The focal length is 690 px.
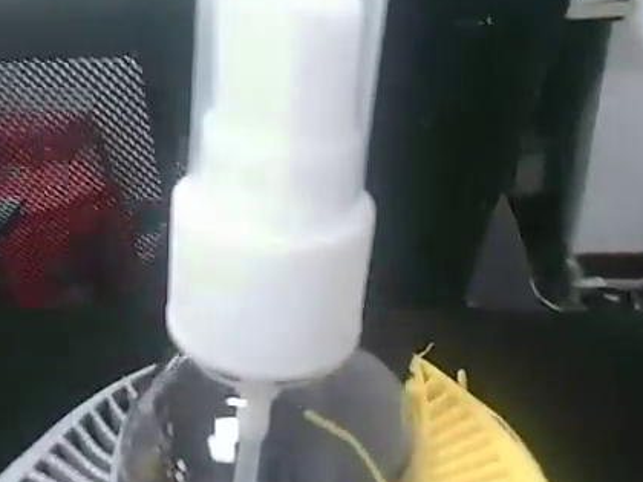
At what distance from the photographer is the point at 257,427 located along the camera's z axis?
0.304 ft

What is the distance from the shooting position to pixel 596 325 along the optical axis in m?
0.417

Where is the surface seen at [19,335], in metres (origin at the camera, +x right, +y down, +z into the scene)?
(-0.195, 0.061, 0.436)

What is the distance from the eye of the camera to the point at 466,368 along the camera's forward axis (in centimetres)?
38.5

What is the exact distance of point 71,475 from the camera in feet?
0.307

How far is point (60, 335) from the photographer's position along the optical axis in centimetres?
43.5

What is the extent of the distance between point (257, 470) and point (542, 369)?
0.318 metres

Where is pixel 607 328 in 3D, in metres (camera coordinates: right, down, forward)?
(0.164, 0.051, 0.413)

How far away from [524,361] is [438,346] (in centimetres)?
4.7

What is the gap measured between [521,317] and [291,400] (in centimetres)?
35.5

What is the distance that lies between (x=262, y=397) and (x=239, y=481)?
0.012m

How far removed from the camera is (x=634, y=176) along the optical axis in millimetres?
1461

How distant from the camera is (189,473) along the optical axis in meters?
0.095

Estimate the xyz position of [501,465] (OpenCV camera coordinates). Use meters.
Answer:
(0.026, 0.032, 0.100)

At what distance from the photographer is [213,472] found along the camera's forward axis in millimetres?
93

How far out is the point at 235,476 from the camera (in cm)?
9.2
